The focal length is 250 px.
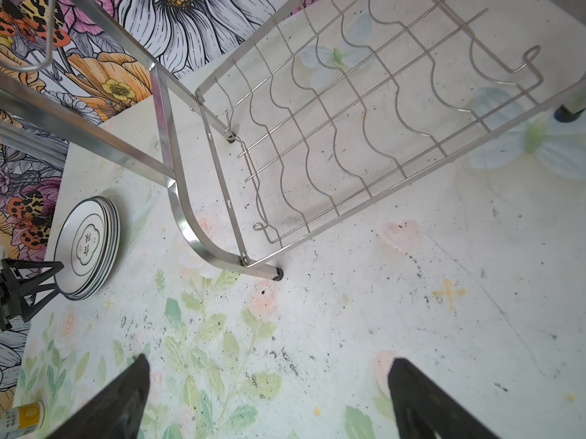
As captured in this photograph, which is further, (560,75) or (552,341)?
(560,75)

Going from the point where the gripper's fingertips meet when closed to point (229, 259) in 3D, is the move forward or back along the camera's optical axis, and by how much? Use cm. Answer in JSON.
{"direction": "forward", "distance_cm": 13.2}

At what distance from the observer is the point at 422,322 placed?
0.243 meters

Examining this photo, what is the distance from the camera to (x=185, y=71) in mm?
507

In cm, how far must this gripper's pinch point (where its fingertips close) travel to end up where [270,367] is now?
22.4

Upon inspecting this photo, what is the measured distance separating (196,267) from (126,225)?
215 millimetres

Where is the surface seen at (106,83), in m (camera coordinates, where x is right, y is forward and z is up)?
(-0.405, 0.511, 0.276)

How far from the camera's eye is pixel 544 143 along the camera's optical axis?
24.7 centimetres

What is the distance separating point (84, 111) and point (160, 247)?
0.445 m

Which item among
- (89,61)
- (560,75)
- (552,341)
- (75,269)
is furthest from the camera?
(89,61)

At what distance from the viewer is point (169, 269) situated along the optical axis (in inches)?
15.22

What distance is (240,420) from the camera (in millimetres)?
281

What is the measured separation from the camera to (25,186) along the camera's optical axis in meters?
0.614

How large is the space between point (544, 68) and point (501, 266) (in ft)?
0.598

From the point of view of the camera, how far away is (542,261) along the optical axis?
0.226 m

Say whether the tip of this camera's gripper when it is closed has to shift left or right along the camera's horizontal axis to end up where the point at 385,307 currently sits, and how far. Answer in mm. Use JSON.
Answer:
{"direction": "right", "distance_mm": 104}

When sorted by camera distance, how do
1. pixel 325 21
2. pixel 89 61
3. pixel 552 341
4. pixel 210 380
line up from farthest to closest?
pixel 89 61 > pixel 325 21 > pixel 210 380 > pixel 552 341

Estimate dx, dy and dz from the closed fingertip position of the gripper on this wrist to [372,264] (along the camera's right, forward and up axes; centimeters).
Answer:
(9.5, 18.3, 0.8)

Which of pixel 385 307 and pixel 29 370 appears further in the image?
pixel 29 370

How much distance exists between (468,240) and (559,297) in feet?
0.229

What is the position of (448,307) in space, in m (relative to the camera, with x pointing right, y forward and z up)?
(0.142, 0.240, -0.078)

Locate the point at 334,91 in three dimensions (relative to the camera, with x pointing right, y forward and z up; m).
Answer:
(0.055, 0.349, 0.161)

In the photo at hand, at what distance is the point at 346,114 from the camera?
1.093 feet

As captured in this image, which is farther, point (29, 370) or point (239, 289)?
point (29, 370)

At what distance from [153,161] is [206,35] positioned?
0.371 meters

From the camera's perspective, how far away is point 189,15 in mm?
414

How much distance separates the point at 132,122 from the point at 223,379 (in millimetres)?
553
